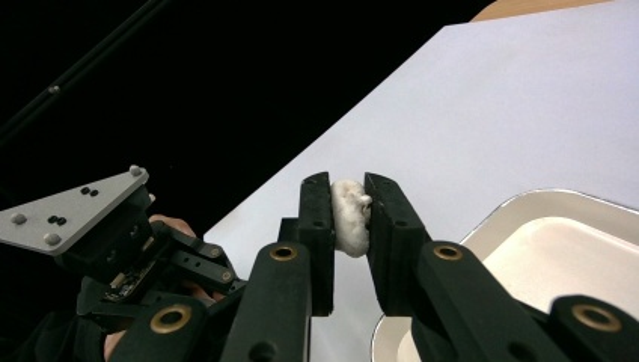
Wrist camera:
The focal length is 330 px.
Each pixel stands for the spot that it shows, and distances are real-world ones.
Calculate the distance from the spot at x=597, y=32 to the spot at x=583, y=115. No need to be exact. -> My estimate is 12 centimetres.
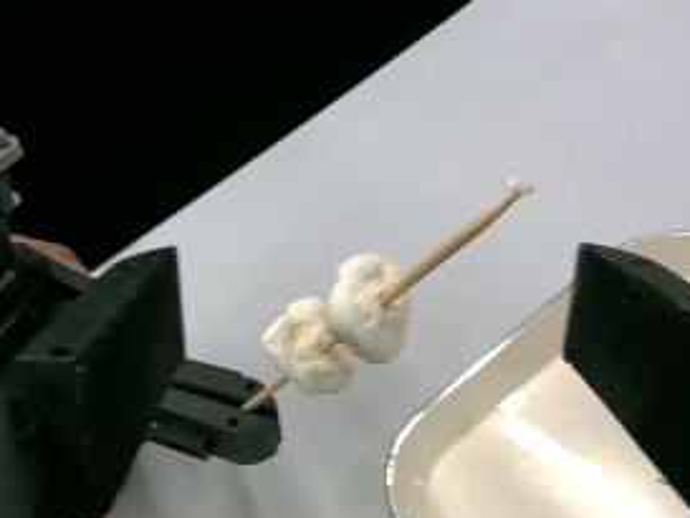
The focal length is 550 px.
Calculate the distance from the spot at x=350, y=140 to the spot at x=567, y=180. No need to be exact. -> My estimate is 20 centimetres.
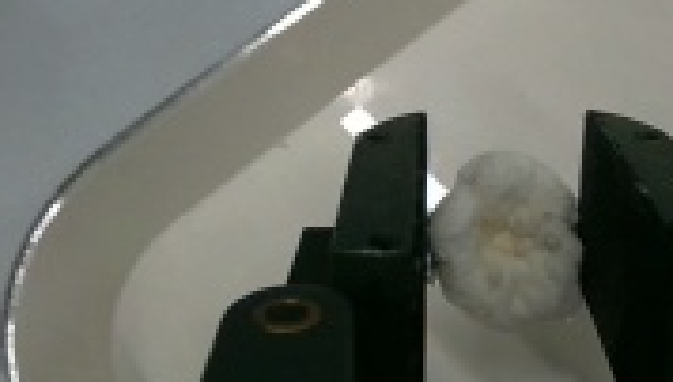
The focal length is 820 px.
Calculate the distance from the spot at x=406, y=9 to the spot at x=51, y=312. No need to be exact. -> My estimate is 8 centimetres.
